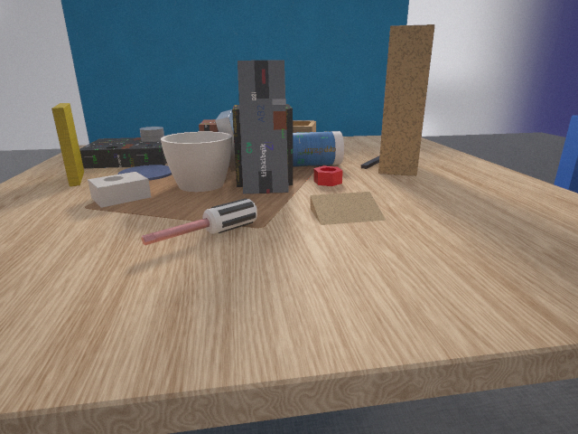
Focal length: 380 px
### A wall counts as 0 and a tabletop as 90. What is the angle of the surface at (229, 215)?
23 degrees

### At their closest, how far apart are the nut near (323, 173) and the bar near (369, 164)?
0.086 m

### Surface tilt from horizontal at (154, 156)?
90 degrees

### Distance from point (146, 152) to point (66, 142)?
0.144 m

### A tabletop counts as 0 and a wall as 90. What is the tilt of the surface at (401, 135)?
90 degrees

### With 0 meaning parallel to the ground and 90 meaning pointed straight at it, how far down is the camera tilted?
22 degrees

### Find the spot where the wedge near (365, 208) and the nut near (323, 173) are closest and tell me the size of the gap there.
0.085 m

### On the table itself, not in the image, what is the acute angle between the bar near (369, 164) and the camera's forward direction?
34 degrees

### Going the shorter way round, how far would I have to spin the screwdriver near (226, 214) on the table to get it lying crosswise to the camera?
41 degrees

